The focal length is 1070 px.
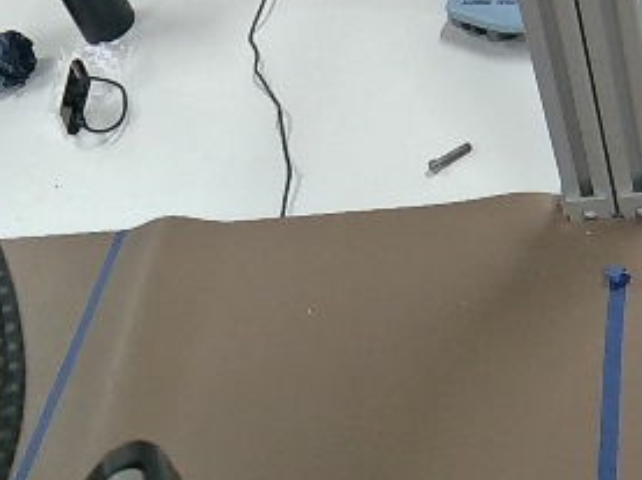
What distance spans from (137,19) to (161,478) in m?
1.185

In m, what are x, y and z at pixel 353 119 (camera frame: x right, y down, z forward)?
(0.031, -0.118, 1.062)

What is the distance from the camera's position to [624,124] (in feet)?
2.156

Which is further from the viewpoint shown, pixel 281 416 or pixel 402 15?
pixel 402 15

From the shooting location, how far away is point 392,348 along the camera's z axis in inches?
28.21

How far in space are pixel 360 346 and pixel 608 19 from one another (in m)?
0.263

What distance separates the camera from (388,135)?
102.8 cm

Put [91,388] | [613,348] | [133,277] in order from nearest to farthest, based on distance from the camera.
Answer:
[613,348] < [91,388] < [133,277]

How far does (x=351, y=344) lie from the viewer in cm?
73.1

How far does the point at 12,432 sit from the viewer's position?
8.79 inches

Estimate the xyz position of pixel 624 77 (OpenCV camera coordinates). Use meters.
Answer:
(0.173, -0.093, 0.631)

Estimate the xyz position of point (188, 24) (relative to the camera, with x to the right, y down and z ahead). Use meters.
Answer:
(-0.159, -0.258, 1.281)

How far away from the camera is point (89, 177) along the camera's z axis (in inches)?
45.06

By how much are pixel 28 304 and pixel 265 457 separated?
0.286 meters

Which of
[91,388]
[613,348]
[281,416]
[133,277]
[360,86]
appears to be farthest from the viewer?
[360,86]

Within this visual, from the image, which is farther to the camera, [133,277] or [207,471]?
[133,277]

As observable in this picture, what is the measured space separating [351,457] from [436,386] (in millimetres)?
71

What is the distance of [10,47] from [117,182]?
12.36 inches

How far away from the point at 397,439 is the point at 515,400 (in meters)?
0.076

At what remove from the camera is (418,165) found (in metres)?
0.984

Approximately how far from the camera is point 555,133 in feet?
2.214

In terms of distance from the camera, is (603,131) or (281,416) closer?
(603,131)

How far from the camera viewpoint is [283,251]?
0.813m
